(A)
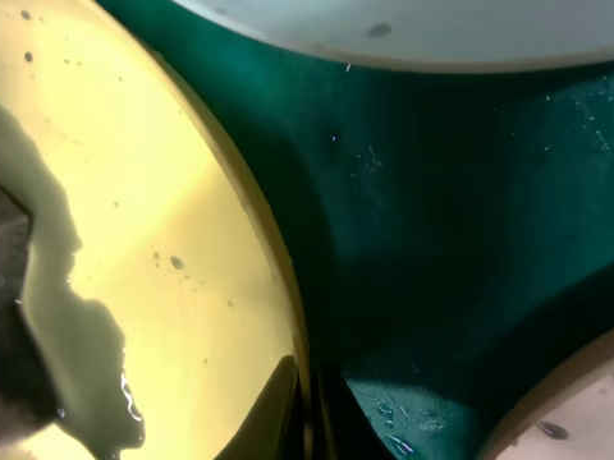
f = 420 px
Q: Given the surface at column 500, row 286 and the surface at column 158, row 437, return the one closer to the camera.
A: surface at column 500, row 286
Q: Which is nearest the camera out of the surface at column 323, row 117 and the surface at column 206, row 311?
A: surface at column 323, row 117
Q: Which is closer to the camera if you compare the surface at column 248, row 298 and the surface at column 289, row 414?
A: surface at column 289, row 414
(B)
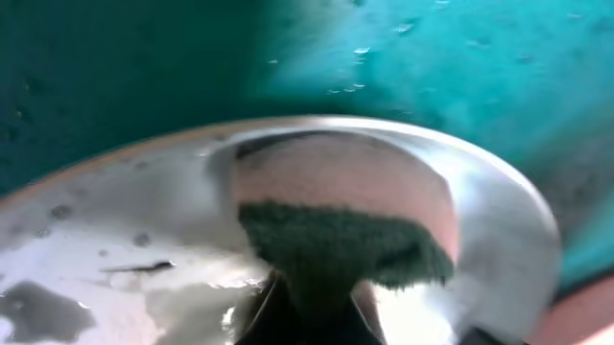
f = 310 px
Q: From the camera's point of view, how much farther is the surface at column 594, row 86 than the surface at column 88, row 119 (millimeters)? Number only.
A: 25
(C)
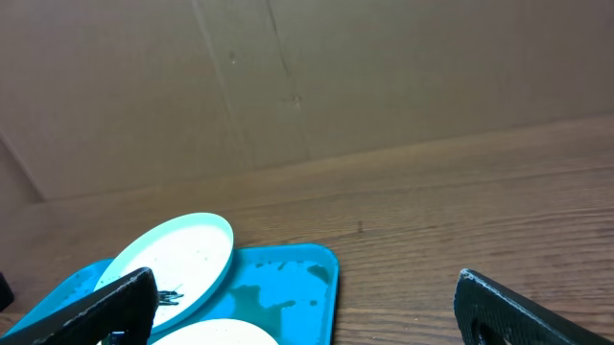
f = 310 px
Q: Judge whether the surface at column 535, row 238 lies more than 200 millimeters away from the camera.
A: Yes
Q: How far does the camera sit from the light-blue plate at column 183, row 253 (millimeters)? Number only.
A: 436
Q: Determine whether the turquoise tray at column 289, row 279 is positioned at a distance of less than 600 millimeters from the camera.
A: Yes
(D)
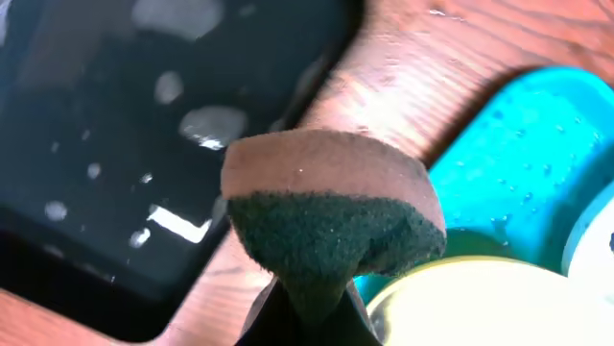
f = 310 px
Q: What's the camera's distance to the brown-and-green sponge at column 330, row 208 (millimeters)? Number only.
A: 62
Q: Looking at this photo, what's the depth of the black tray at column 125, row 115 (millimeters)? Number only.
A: 199
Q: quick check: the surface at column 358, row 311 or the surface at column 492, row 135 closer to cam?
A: surface at column 358, row 311
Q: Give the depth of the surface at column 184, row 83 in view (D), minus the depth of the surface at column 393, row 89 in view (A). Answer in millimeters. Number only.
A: 116
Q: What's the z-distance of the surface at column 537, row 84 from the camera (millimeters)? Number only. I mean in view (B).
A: 79
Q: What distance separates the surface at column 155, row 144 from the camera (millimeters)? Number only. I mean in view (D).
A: 206
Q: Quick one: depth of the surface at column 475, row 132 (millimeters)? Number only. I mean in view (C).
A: 569
